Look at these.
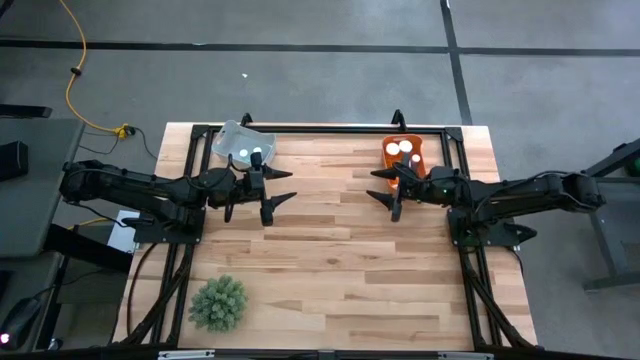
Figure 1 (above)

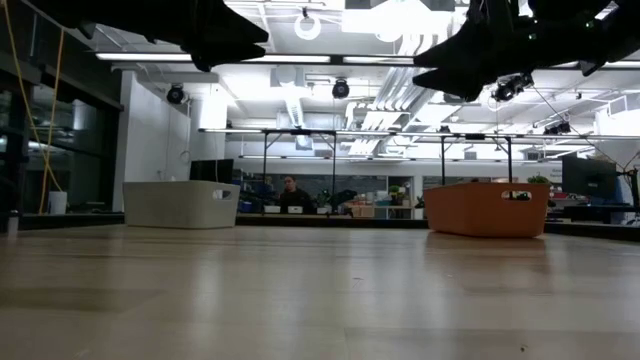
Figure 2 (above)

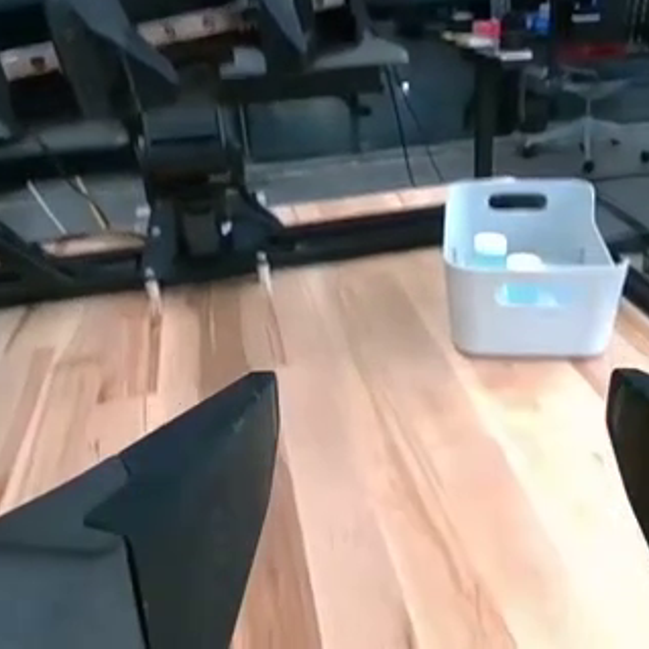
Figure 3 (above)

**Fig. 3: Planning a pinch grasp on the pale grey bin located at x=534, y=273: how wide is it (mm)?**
132 millimeters

